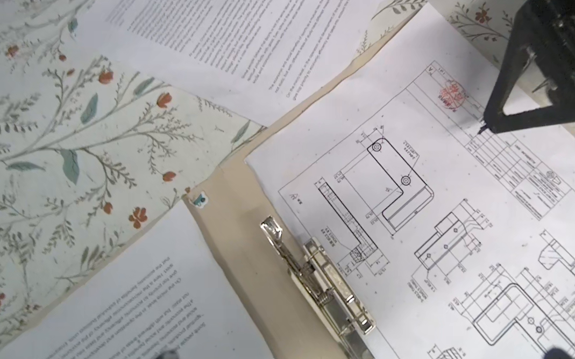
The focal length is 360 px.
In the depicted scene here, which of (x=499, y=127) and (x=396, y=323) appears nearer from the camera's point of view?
(x=499, y=127)

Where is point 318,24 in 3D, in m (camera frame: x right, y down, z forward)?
(0.032, -0.141, 0.347)

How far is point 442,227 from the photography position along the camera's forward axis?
253 millimetres

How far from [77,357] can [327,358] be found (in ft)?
0.62

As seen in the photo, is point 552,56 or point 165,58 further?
point 165,58

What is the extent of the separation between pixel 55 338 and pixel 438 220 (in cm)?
30.4

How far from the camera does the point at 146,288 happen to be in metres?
0.31

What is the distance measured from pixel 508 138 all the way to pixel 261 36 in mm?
244

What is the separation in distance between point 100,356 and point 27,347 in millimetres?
61

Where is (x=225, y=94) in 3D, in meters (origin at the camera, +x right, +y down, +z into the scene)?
(-0.053, -0.075, 0.352)

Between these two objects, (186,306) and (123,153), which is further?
(123,153)

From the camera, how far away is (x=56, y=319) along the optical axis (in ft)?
1.08

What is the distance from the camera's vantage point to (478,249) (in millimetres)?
241

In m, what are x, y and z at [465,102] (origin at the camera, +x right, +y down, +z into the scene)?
(0.147, -0.060, 0.275)

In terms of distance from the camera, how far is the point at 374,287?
0.26 metres

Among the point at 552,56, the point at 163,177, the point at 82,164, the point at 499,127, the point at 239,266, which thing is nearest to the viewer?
the point at 552,56

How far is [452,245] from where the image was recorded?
0.25 meters

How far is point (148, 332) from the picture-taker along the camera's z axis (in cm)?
30.3

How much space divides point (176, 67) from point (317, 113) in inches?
6.09

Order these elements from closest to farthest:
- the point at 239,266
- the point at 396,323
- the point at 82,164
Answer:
1. the point at 396,323
2. the point at 239,266
3. the point at 82,164

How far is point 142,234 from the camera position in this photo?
0.33m

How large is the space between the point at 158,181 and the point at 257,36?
6.14 inches

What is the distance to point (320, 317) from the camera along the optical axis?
0.850 feet
